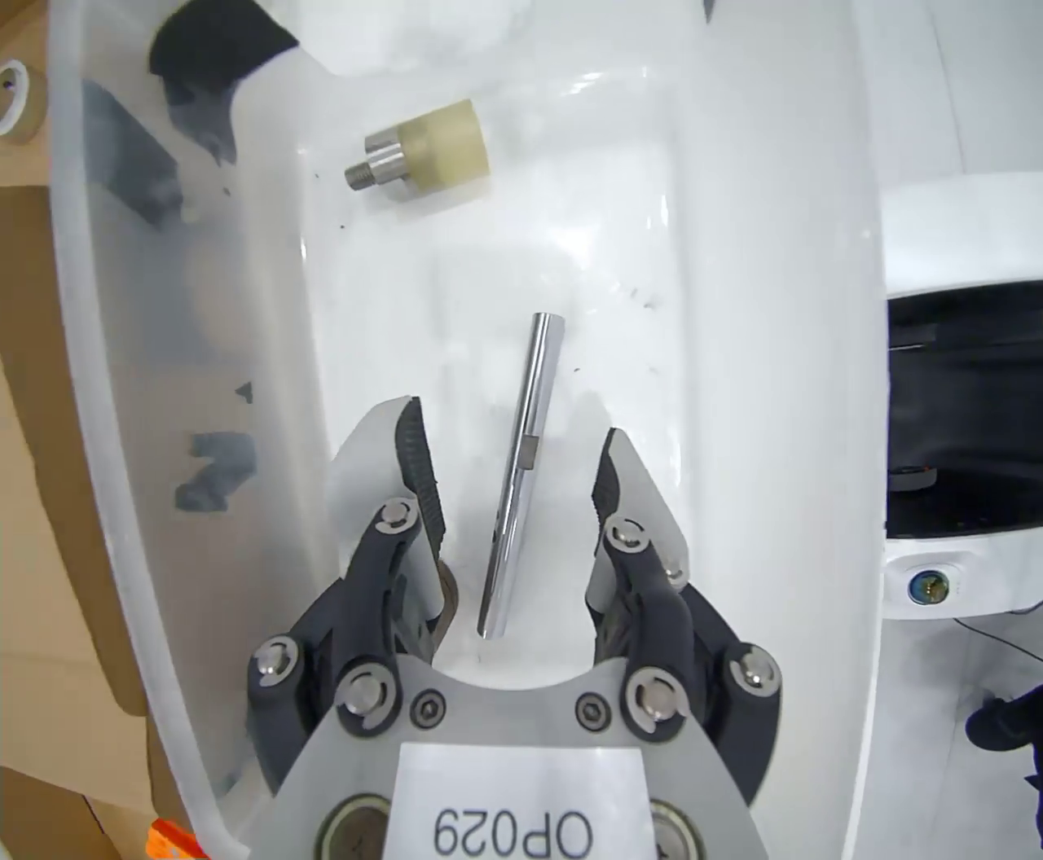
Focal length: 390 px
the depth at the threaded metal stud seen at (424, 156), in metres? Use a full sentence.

The camera is separated from the threaded metal stud seen at (424, 156) by 0.154 m.

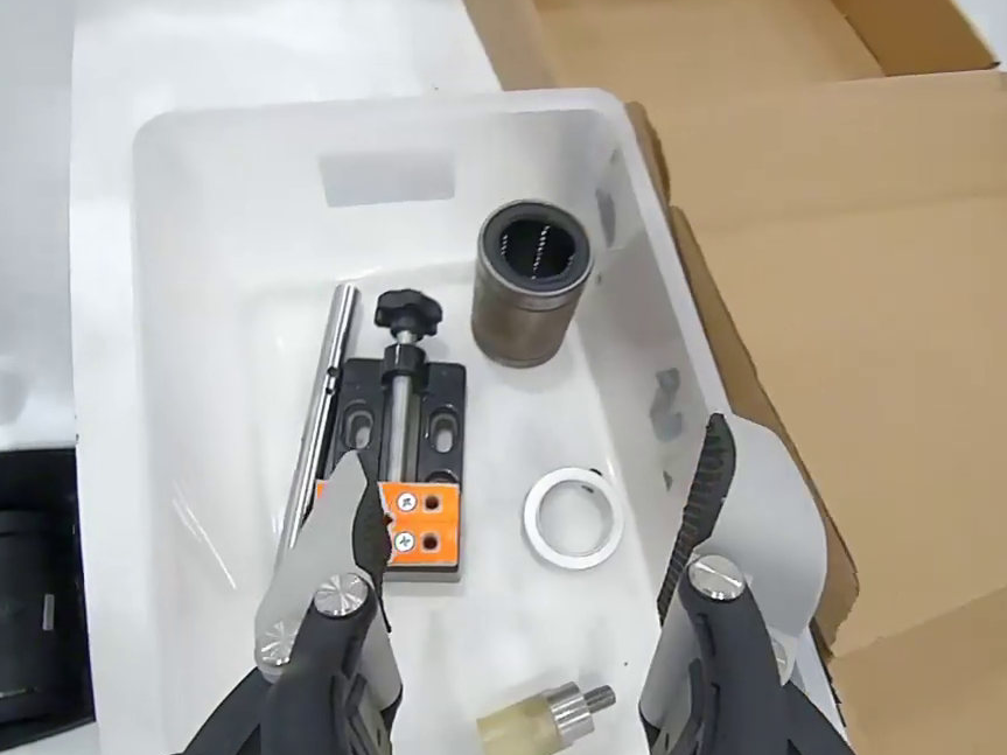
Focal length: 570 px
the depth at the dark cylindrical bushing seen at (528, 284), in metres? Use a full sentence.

The camera is separated from the dark cylindrical bushing seen at (528, 284) by 0.239 m.

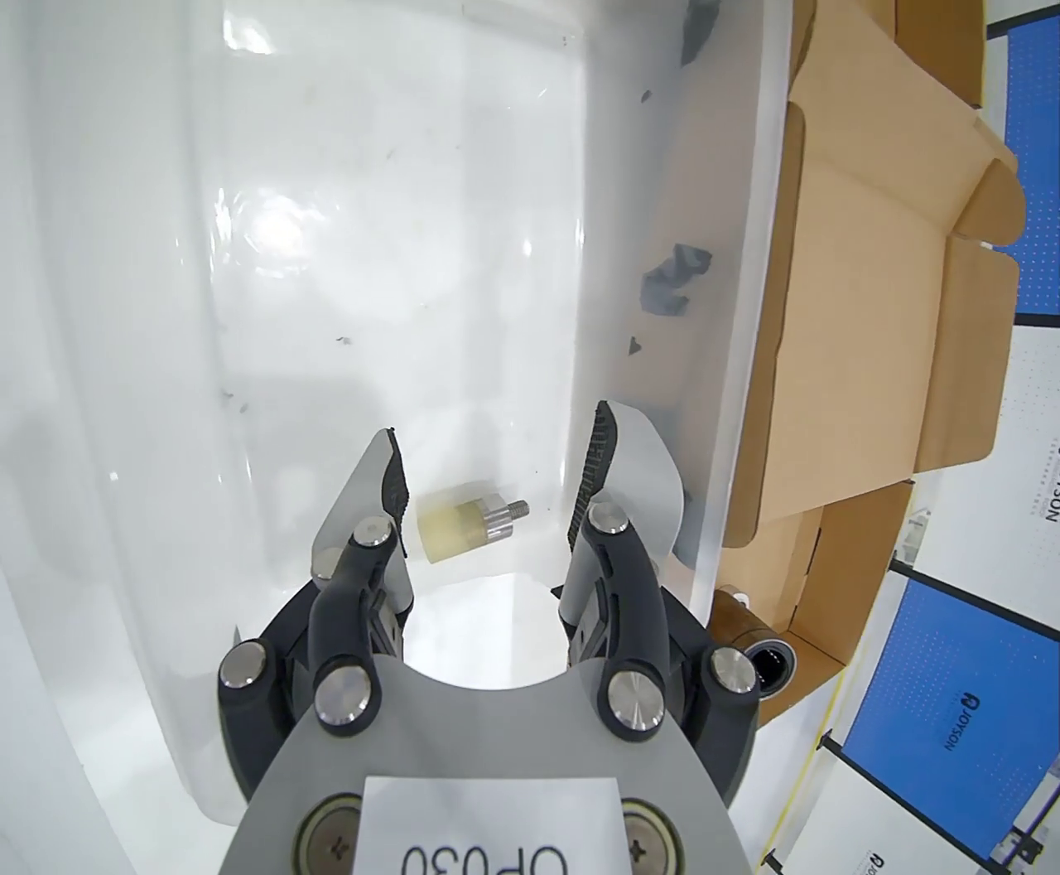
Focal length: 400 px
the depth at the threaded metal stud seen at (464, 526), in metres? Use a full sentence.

The camera is separated from the threaded metal stud seen at (464, 526) by 0.207 m.

